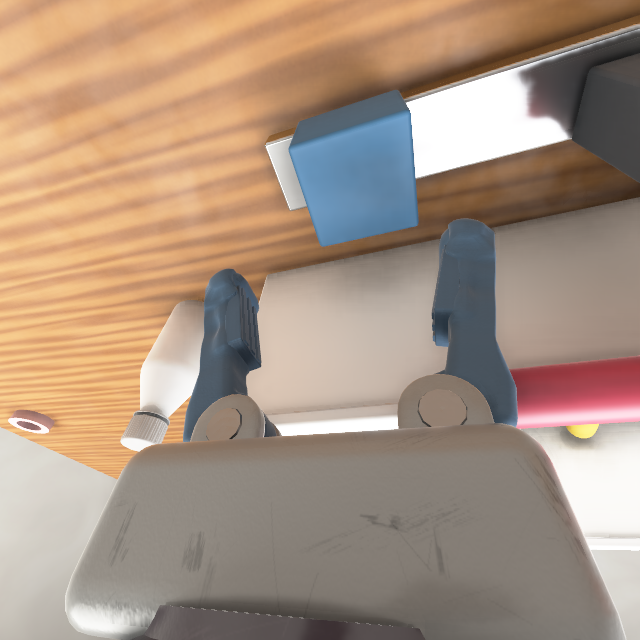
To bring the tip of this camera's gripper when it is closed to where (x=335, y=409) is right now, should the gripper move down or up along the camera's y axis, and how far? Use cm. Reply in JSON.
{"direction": "down", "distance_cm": 6.2}

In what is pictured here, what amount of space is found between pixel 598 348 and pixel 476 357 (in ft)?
0.331

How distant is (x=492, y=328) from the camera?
0.245 ft

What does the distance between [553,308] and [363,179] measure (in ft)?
0.361

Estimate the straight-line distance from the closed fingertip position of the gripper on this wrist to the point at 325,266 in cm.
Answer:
10.9

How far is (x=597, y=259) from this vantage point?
16.2 centimetres

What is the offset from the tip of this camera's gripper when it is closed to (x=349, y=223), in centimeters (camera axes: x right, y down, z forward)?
(0.7, -2.7, 2.9)

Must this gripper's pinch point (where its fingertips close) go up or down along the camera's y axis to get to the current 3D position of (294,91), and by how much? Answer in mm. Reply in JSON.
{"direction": "up", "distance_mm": 97}

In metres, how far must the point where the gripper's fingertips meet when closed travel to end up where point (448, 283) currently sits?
0.045

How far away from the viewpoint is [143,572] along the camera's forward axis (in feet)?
0.143

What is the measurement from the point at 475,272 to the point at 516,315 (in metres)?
0.084

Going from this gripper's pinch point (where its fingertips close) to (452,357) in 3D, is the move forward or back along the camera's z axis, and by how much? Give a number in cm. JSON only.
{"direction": "back", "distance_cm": 4.8}

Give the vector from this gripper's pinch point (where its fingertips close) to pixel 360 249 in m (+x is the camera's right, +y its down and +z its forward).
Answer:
(0.022, -0.031, 0.103)

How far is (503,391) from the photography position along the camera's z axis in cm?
6.4

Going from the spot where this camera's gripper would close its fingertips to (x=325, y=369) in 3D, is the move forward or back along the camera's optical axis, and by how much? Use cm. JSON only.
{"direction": "forward", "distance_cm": 4.2}

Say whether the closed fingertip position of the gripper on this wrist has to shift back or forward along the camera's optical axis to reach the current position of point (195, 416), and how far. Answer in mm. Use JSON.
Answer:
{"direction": "back", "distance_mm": 40}

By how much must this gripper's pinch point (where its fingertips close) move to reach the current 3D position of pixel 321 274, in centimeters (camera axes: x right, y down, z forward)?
(-0.6, -1.3, 10.2)

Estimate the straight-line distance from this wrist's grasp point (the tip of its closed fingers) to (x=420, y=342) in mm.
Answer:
65

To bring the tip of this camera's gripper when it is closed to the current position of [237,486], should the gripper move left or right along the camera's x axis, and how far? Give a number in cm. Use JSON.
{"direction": "left", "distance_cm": 2.0}

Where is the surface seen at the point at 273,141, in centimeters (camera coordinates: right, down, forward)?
(-2.5, -9.4, 16.3)
